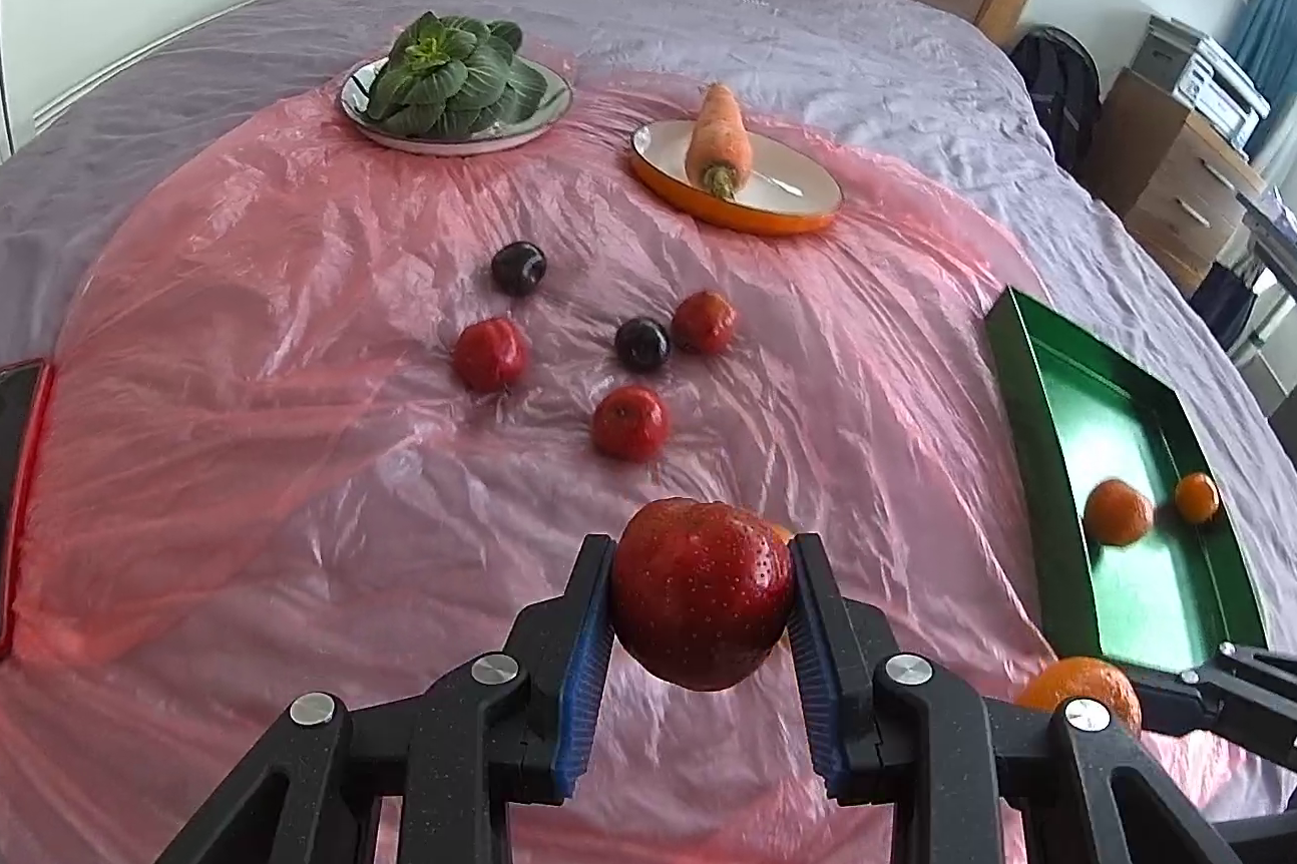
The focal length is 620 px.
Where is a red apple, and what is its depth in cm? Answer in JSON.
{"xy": [701, 587], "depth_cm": 9.4}
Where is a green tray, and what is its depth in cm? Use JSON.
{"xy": [1157, 601], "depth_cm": 29.3}
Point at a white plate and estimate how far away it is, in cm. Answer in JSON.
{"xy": [355, 94], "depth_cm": 39.1}
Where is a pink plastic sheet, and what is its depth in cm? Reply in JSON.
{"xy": [278, 502], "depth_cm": 18.5}
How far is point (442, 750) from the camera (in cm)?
6.0
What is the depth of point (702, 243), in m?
0.36
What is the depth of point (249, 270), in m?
0.24
